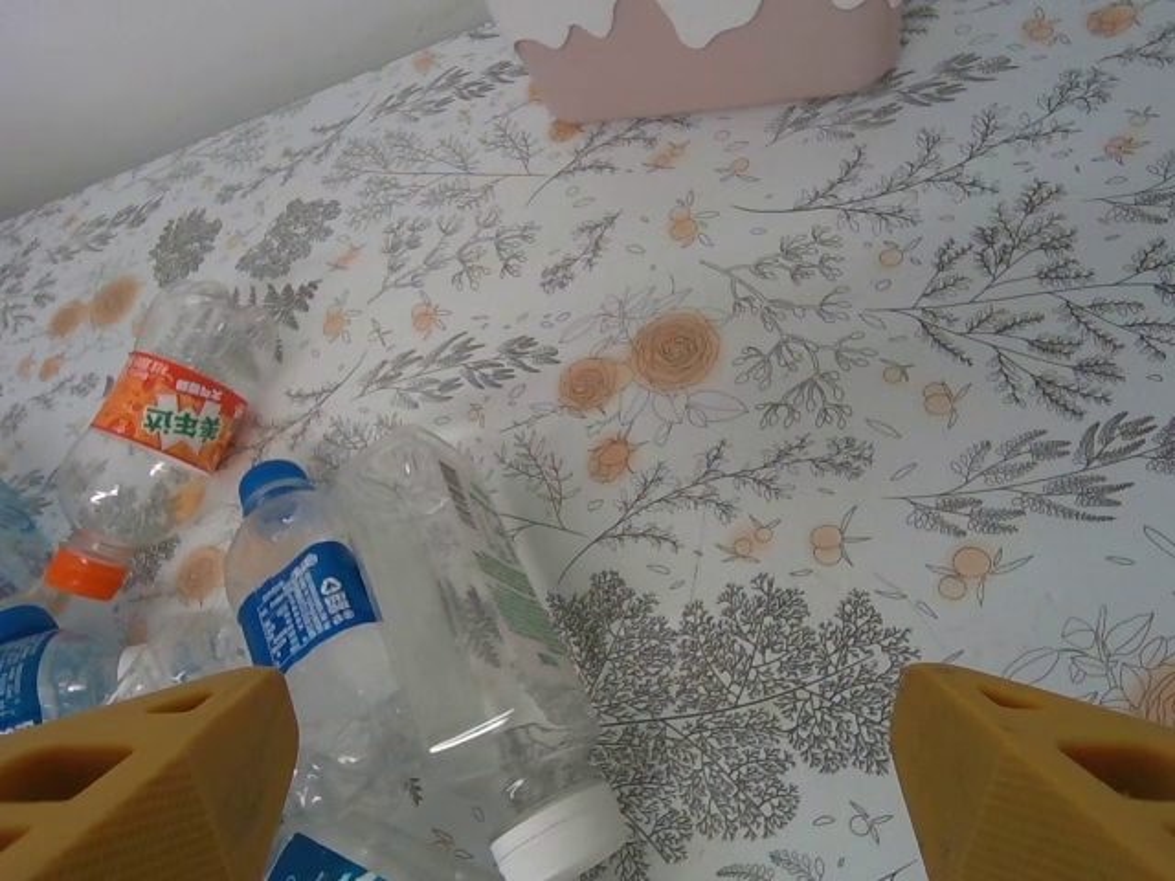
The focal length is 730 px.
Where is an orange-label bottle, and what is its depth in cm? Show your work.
Pixel: (166, 404)
Endpoints: (156, 448), (187, 369)
Size in pixels = √((187 - 156)² + (448 - 369)²) = 85 px
Real size ≈ 3.9 cm
Depth = focal length × real size / size in pixels = 730 × 3.9 / 85 = 33.5 cm
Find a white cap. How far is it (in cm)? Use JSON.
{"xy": [581, 826], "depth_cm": 21.0}
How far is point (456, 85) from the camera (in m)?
0.442
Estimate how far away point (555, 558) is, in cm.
29.6
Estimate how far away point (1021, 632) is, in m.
0.231
